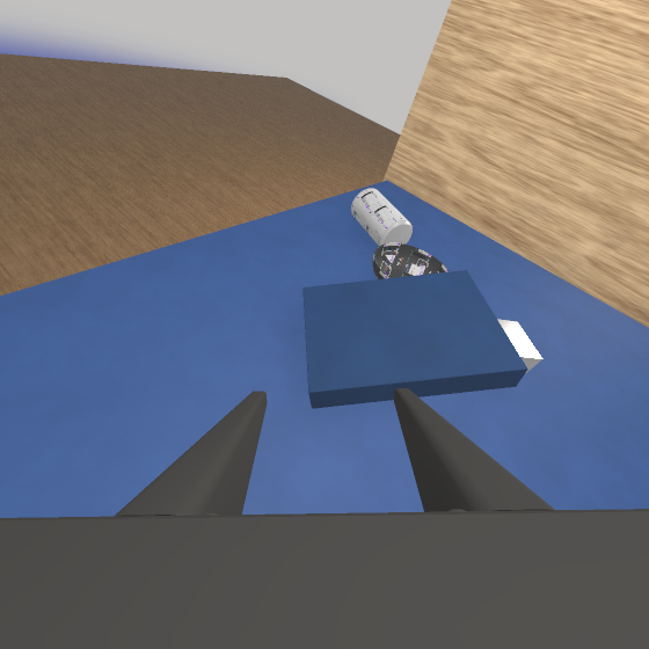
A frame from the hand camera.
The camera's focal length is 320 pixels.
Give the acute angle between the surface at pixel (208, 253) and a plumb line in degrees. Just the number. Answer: 90
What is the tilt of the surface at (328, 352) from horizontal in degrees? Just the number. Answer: 18
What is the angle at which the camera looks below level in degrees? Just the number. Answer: 44
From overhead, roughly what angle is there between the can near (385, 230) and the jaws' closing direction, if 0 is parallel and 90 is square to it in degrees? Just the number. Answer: 66
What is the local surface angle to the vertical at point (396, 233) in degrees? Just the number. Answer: 1
